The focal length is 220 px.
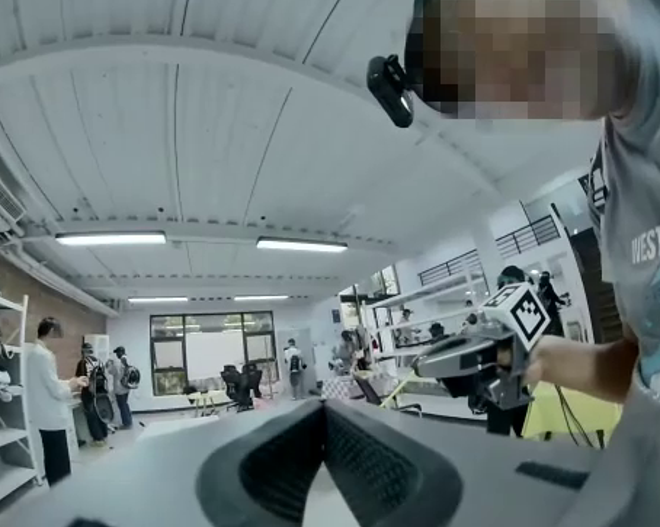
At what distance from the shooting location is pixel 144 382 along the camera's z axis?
3807mm

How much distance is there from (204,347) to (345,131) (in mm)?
5117

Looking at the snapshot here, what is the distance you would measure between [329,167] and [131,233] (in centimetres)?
202.7

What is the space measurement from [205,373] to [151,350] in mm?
1467

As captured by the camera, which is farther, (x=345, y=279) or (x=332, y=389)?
(x=345, y=279)

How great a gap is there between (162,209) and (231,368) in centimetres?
357.2

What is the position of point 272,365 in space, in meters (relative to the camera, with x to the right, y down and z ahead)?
(-1.369, 2.409, 4.744)

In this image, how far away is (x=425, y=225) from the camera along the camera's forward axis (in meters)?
3.540

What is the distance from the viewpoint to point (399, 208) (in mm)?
2958

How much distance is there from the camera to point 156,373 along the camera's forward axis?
156.23 inches

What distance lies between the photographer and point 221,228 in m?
2.501

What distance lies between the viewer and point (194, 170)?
1729 millimetres

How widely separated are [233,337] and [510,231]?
9.836 meters

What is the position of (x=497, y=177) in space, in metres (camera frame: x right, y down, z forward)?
(2.176, -1.177, 2.456)

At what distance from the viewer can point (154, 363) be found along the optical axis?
4015mm

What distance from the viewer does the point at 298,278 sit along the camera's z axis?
4.892 metres

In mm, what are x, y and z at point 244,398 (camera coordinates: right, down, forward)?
(-1675, 2630, 3618)

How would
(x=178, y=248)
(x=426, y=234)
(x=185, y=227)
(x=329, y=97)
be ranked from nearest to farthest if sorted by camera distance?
(x=329, y=97), (x=185, y=227), (x=178, y=248), (x=426, y=234)

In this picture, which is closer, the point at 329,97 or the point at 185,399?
the point at 329,97

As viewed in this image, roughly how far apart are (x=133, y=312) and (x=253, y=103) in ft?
18.453

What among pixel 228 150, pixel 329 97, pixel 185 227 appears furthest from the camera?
pixel 185 227

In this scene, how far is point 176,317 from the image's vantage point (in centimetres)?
444.4

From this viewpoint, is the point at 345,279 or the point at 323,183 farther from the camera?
the point at 345,279
